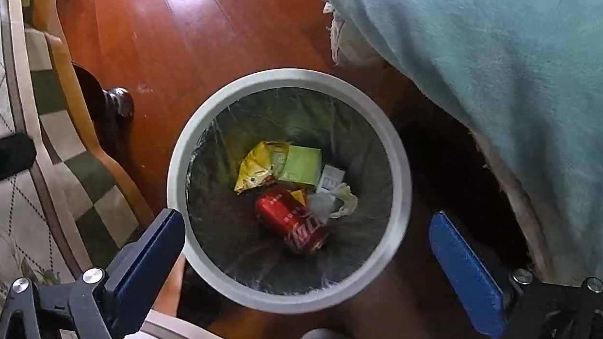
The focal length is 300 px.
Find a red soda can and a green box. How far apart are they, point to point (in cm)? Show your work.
Red soda can: pixel (292, 218), depth: about 40.6 cm
Green box: pixel (304, 166), depth: about 44.5 cm
Gap across the image: about 7.3 cm
Depth gap = 44.5 - 40.6 = 3.9 cm
Distance = sqrt(gap across the image^2 + depth gap^2) = sqrt(7.3^2 + 3.9^2) = 8.3 cm
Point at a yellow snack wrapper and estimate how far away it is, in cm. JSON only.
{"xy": [258, 168], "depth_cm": 40.2}
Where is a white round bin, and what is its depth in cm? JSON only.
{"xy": [398, 170], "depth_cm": 27.5}
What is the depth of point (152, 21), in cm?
70.0
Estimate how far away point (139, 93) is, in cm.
63.3
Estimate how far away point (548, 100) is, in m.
0.06
